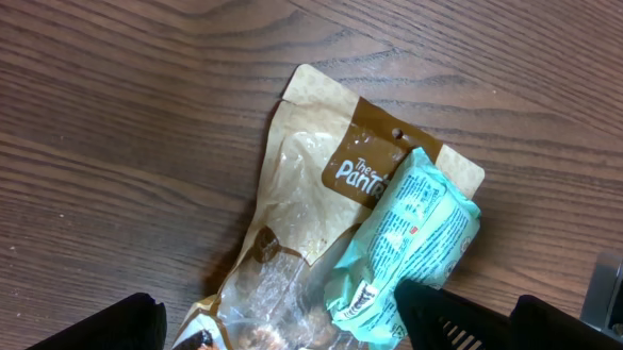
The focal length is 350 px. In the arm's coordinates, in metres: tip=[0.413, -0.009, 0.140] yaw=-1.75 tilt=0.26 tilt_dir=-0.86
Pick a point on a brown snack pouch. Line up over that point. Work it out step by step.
Brown snack pouch: pixel (258, 331)
Spot straight below the gripper: (291, 199)
Error right in the image ≈ -0.023 m
Error up in the image ≈ -0.084 m
Image right, in the arm's axes = (cos(yaw), sin(yaw)) = (cos(-1.75), sin(-1.75)) = (-0.178, -0.984)
Image up, in the arm's axes = (-sin(yaw), cos(yaw)) = (0.984, -0.178)
Move = error right * image right + error up * image up = -0.023 * (-0.178, -0.984) + (-0.084) * (0.984, -0.178) = (-0.079, 0.038) m
New position = tip + move = (0.413, -0.009) + (-0.079, 0.038) = (0.334, 0.029) m
Length of the move = sqrt((-0.079)^2 + 0.038^2) = 0.088 m
Already lined up (within 0.02 m)? 0.088 >= 0.02, so no
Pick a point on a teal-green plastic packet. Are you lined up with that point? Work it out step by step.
Teal-green plastic packet: pixel (410, 243)
Spot straight below the gripper: (291, 199)
Error right in the image ≈ 0.071 m
Error up in the image ≈ -0.027 m
Image right, in the arm's axes = (cos(yaw), sin(yaw)) = (cos(-1.75), sin(-1.75)) = (-0.178, -0.984)
Image up, in the arm's axes = (-sin(yaw), cos(yaw)) = (0.984, -0.178)
Move = error right * image right + error up * image up = 0.071 * (-0.178, -0.984) + (-0.027) * (0.984, -0.178) = (-0.039, -0.065) m
New position = tip + move = (0.413, -0.009) + (-0.039, -0.065) = (0.374, -0.074) m
Length of the move = sqrt((-0.039)^2 + (-0.065)^2) = 0.076 m
Lined up (within 0.02 m)? 0.076 >= 0.02, so no
